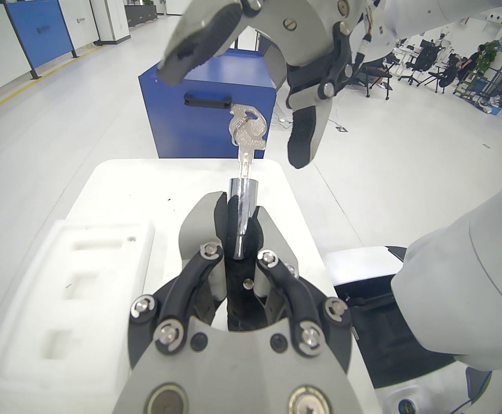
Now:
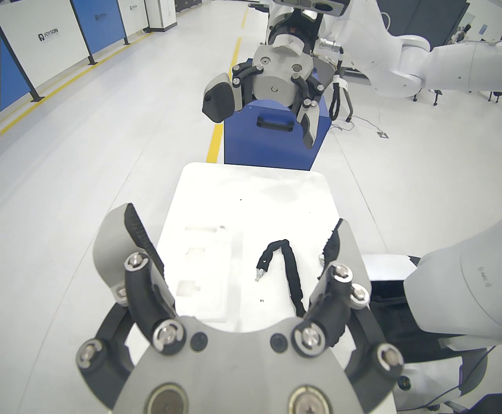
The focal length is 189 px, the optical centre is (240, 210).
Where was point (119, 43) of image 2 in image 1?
[65, 56]
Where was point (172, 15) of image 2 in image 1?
[124, 28]
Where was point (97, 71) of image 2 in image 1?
[39, 85]
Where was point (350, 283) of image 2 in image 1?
on the gripper
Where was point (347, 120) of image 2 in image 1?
hidden
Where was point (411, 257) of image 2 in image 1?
[389, 247]
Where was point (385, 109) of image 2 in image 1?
[341, 106]
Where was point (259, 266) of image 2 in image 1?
hidden
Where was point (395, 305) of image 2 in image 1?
[381, 307]
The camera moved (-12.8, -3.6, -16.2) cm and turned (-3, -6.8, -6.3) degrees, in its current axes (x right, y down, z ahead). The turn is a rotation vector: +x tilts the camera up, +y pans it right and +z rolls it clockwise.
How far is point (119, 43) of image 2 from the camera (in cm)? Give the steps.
Same point in image 1: (65, 56)
Lens distortion: too large to triangulate
Estimated depth ~ 385.0 cm
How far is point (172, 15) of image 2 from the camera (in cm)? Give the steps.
Same point in image 1: (124, 28)
Lens distortion: too large to triangulate
Estimated depth ~ 476.7 cm
